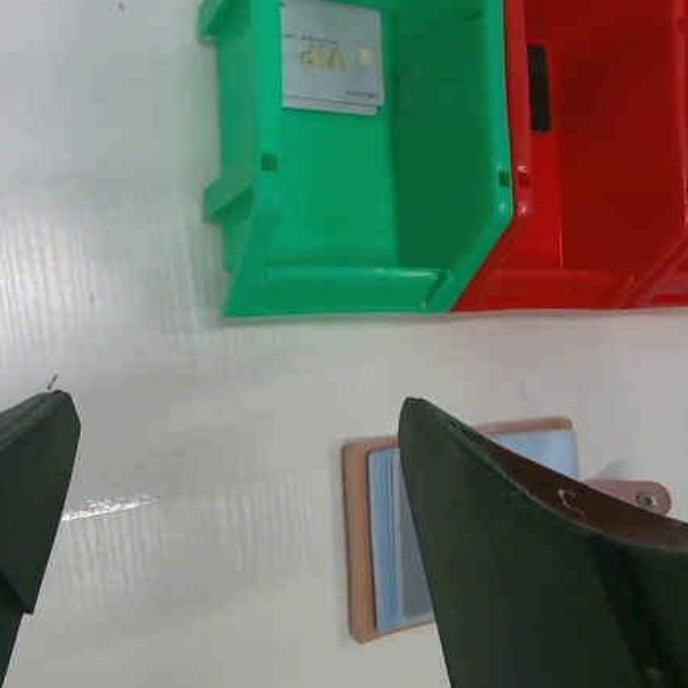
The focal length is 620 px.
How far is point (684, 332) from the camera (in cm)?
42.3
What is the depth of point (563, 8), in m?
0.333
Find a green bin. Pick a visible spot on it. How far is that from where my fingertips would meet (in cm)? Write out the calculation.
Where the fingertips would meet: at (235, 404), depth ~ 15.0 cm
Green bin: at (348, 212), depth ~ 33.4 cm
Ahead = object depth - fingertip depth = 33.4 - 15.0 = 18.4 cm
Right of the fingertips ~ 5.5 cm
Down from the fingertips ~ -8.3 cm
Total distance = sqrt(ahead**2 + right**2 + down**2) = sqrt(18.4**2 + 5.5**2 + (-8.3)**2) = 20.9 cm
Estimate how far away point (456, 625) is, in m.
0.105
